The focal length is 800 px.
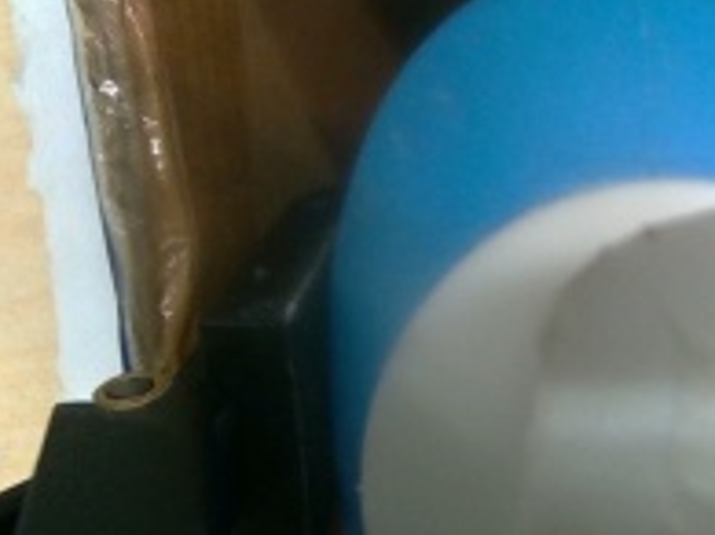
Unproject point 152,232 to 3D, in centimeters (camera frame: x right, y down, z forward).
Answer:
(-1.9, -0.4, 8.1)

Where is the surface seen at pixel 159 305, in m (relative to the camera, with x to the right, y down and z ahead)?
(-0.016, 0.003, 0.073)

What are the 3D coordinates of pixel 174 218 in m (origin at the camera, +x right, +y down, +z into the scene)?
(-0.017, -0.005, 0.081)

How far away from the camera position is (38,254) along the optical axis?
283 mm

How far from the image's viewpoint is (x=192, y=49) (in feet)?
0.282

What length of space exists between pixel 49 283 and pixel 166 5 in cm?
22.0

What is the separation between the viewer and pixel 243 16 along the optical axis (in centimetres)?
9.9

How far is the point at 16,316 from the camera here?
0.289 meters

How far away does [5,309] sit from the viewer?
0.290 m

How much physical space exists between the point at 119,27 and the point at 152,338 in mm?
29

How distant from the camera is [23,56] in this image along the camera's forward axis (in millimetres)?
267

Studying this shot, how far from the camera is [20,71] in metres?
0.272

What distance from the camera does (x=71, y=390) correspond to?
28.0 cm

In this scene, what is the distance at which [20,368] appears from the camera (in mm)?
292

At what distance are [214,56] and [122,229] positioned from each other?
22 millimetres
